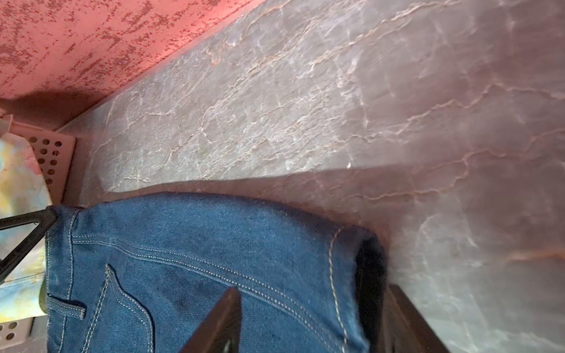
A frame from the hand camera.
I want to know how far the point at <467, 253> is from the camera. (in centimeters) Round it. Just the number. 11
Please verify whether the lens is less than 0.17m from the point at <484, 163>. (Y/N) Y
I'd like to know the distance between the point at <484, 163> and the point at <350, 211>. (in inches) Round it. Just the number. 3
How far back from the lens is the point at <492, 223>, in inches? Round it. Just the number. 4
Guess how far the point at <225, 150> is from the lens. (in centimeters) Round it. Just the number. 23
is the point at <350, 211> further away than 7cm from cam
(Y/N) Y
